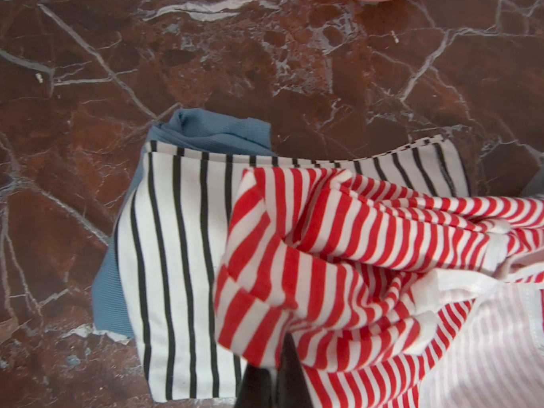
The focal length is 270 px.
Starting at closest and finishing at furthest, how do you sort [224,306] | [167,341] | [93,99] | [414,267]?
[224,306] < [414,267] < [167,341] < [93,99]

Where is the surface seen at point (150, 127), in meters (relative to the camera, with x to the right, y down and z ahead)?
(-0.108, -0.064, 0.238)

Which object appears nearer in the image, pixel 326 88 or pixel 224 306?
pixel 224 306

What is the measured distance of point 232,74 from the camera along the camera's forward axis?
243mm

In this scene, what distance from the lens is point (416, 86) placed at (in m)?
0.250

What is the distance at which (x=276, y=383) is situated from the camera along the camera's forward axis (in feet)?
0.254

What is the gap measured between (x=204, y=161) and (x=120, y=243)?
8.5 centimetres

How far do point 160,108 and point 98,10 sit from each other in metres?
0.102

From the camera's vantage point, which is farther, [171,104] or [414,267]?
[171,104]

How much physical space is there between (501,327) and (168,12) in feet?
1.216

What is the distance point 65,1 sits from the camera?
0.783 feet

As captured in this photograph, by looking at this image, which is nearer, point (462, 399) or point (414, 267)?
point (414, 267)

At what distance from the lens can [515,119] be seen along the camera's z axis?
25.4 centimetres

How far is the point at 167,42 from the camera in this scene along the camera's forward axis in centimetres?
24.1

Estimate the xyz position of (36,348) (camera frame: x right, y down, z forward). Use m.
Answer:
(-0.197, 0.113, 0.227)

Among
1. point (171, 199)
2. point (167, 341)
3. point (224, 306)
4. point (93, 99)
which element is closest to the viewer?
point (224, 306)

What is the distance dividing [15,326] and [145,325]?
11.8cm

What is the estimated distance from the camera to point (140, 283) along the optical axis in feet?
0.668

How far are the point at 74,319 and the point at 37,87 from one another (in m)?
0.193

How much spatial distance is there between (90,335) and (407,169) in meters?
0.300

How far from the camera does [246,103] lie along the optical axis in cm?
24.2

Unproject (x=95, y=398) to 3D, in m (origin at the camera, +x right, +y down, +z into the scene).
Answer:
(-0.148, 0.152, 0.228)

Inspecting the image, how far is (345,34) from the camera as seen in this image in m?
0.249
